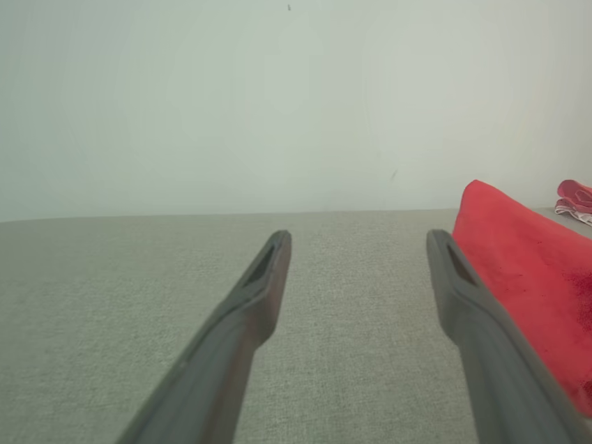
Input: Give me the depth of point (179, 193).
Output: Depth: 58.6 centimetres.
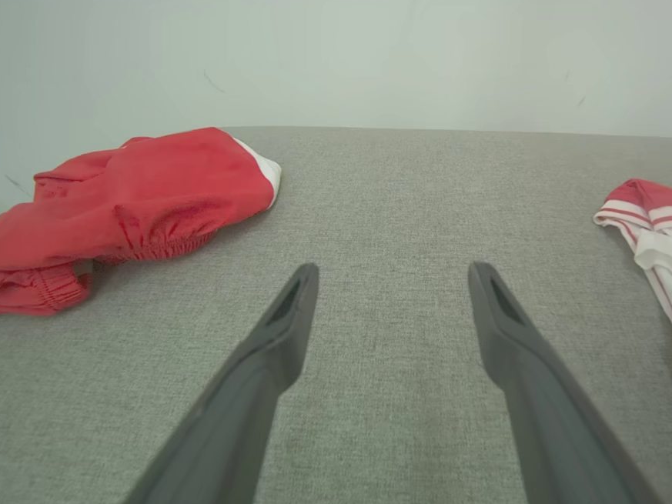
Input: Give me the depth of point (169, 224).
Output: Depth: 23.4 centimetres.
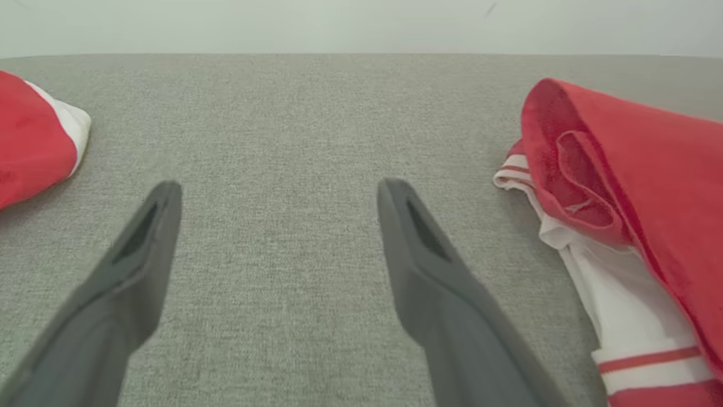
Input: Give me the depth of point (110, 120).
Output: Depth: 30.7 centimetres.
